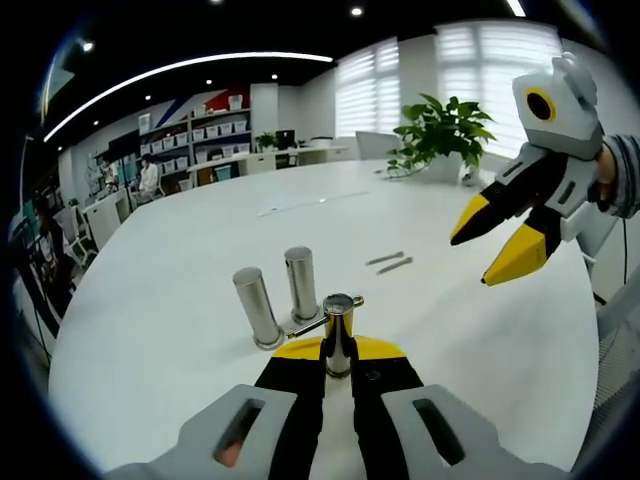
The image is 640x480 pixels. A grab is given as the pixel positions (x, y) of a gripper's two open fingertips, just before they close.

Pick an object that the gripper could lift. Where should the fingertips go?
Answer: [[229, 317], [287, 301]]

